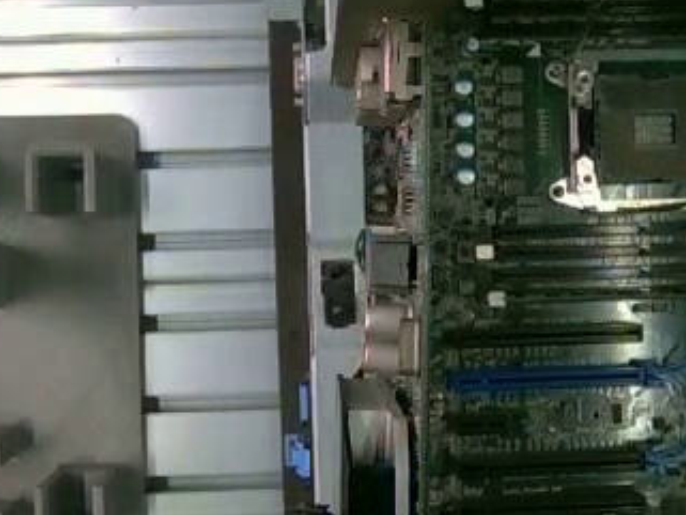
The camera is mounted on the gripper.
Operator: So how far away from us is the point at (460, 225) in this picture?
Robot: Approx. 39.7 centimeters
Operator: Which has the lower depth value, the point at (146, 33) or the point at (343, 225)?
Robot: The point at (343, 225)
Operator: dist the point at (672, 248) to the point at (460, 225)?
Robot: Approx. 10.2 centimeters
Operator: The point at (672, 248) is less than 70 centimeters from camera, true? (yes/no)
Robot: Yes
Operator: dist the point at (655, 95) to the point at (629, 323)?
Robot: Approx. 10.9 centimeters
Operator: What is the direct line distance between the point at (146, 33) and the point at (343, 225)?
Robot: Approx. 21.8 centimeters
